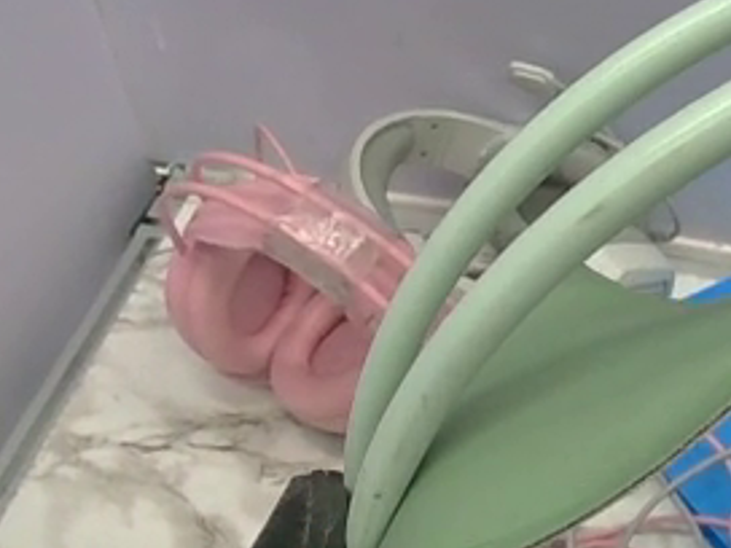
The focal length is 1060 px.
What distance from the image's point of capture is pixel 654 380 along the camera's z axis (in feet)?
0.34

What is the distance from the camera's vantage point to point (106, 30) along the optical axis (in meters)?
0.75

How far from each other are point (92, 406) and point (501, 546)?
0.60 meters

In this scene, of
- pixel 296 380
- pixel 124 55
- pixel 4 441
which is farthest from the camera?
pixel 124 55

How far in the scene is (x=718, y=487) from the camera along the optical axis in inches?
21.63

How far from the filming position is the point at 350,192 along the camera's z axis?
596mm

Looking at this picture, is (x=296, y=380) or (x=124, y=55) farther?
(x=124, y=55)

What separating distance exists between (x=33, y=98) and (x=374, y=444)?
62.5cm

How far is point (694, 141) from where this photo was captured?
0.298 feet

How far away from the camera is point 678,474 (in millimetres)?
561

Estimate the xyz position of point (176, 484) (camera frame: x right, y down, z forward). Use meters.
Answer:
(-0.111, 0.124, 0.617)

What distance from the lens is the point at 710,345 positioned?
0.10 meters

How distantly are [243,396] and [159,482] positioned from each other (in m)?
0.07

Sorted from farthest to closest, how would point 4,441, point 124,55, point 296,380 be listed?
1. point 124,55
2. point 4,441
3. point 296,380

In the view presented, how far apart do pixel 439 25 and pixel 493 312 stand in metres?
0.58

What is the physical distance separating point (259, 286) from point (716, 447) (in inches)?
10.89

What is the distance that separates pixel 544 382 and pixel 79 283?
26.82 inches

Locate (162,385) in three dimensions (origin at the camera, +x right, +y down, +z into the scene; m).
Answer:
(-0.127, 0.071, 0.669)

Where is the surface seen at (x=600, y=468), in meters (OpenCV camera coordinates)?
(0.022, 0.018, 0.098)

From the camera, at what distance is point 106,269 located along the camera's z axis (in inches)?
31.07

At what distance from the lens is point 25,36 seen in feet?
2.19

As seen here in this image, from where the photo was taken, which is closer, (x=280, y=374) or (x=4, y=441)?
(x=280, y=374)
